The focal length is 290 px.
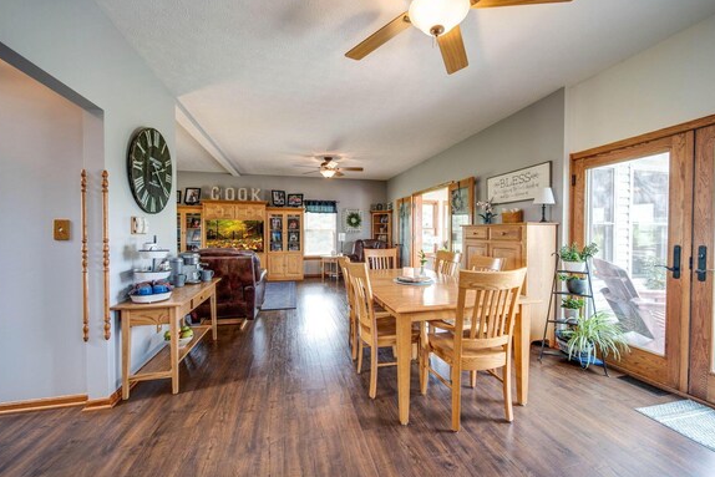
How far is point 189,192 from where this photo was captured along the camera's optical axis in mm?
7297

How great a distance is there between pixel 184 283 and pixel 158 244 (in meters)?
0.43

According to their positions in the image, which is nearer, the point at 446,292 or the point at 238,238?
the point at 446,292

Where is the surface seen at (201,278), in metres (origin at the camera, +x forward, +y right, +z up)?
(3.00, -1.58, -0.40)

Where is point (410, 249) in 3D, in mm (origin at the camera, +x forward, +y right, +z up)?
(6736, 1211, -251)

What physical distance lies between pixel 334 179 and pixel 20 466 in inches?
282

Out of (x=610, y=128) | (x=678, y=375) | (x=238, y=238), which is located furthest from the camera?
(x=238, y=238)

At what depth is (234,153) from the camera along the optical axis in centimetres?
551

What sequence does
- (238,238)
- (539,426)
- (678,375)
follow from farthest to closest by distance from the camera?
(238,238) → (678,375) → (539,426)

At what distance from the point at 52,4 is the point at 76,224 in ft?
4.18

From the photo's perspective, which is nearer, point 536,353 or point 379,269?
point 536,353

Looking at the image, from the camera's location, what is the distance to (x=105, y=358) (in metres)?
2.03

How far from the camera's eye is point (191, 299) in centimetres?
235

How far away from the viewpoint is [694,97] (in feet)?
6.80

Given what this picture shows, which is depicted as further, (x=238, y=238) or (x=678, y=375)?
(x=238, y=238)

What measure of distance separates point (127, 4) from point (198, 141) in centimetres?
258

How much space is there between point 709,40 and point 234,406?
4130 millimetres

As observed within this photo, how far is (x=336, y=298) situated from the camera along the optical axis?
17.8 feet

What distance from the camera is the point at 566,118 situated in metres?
2.96

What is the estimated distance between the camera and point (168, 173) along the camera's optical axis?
288 centimetres

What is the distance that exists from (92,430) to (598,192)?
437cm

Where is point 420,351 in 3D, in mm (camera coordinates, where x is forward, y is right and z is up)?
(2217, 471, -848)

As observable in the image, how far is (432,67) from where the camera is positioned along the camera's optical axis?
2591mm
